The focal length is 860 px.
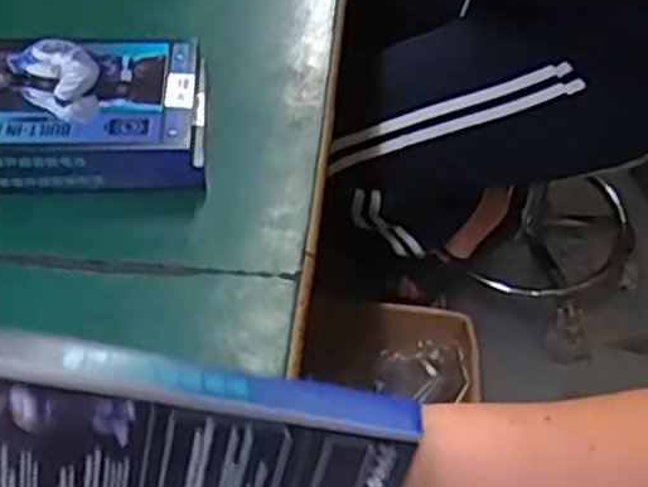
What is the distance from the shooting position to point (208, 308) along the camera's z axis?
42.6 cm

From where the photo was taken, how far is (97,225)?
465 millimetres

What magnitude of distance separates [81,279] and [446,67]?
0.61m

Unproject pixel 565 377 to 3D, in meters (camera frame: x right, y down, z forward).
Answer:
(0.386, 0.215, 1.351)

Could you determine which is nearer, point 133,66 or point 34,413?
point 34,413

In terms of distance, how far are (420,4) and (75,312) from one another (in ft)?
2.54

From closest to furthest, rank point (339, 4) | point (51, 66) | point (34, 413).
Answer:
point (34, 413) → point (51, 66) → point (339, 4)

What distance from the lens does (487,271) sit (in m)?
1.26

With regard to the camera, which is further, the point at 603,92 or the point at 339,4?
the point at 603,92

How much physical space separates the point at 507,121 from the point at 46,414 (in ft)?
2.44

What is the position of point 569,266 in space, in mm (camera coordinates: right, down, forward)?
(412, 39, 1430)

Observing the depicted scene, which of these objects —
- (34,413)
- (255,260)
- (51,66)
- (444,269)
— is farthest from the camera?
(444,269)

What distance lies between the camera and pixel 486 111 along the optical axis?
0.91m

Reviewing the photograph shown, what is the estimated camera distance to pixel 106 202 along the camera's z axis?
0.47m

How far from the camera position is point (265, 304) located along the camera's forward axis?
0.43 m

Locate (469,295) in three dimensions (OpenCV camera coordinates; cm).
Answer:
(22.1, 7.9, 129.1)

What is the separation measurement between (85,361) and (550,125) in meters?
0.78

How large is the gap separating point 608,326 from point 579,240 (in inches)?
6.17

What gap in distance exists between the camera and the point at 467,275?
4.115 feet

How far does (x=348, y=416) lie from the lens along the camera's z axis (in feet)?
0.84

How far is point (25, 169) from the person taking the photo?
1.513 feet

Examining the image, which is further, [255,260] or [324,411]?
[255,260]

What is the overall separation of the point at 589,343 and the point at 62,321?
1011 mm
